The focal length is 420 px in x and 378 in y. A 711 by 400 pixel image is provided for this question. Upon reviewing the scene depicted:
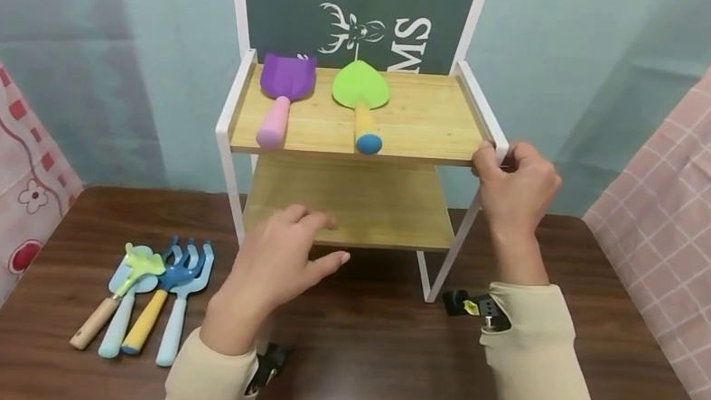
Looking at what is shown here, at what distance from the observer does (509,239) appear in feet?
1.32

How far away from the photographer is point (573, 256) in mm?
796

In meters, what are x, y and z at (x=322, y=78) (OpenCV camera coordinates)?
(-0.043, -0.175, 0.528)

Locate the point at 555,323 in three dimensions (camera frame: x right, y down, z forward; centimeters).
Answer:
(17.2, 11.8, 38.6)

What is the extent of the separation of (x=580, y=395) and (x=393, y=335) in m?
0.29

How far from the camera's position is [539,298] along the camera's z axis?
0.39 m

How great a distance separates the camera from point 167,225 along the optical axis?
2.457ft

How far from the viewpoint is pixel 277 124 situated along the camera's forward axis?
0.41 metres

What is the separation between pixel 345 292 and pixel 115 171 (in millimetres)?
503

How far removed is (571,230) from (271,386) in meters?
0.64

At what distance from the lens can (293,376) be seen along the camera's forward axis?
1.901 feet

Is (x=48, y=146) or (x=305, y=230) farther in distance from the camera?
(x=48, y=146)

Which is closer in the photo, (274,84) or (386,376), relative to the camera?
(274,84)

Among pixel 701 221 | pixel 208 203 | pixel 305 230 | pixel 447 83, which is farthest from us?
pixel 208 203

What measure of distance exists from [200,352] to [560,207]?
77.1cm

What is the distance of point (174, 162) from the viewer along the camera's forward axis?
74.7 cm

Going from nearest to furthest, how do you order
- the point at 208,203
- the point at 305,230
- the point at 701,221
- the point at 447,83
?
the point at 305,230 → the point at 447,83 → the point at 701,221 → the point at 208,203

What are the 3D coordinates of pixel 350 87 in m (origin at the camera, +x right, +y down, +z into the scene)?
(-0.006, -0.156, 0.510)

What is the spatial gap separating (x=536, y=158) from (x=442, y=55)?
10.88 inches

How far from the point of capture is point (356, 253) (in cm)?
71.3

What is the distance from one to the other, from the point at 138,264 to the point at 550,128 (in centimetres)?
72.4

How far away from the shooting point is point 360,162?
0.67 metres
